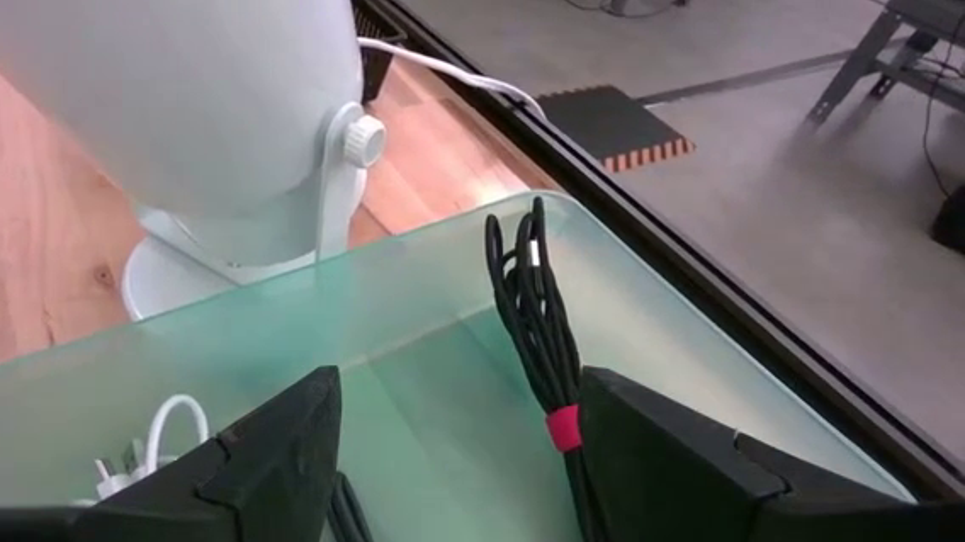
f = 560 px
(1) How far is the green translucent bin at (x=386, y=304) laterally from where the fingertips are in m?
Solution: Left: 0.025 metres.
(2) If the hand keeps moving straight where it points, how far until the fingertips are level with the green translucent bin at (x=386, y=304) in m?
Solution: Approximately 0.136 metres.
